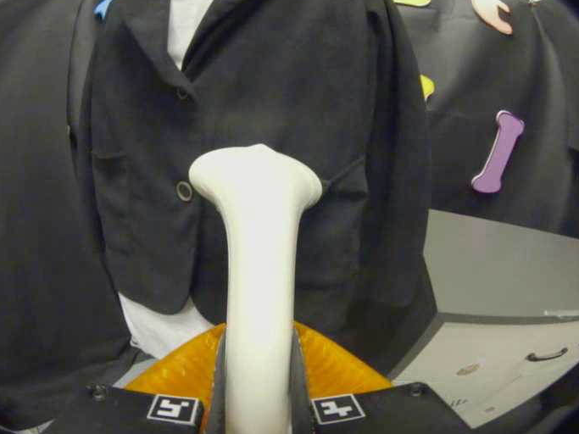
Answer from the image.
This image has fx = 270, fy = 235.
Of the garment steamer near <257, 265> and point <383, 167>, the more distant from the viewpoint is point <383, 167>.
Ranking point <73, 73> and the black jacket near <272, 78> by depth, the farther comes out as point <73, 73>.
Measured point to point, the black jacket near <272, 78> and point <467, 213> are 735 mm apart.
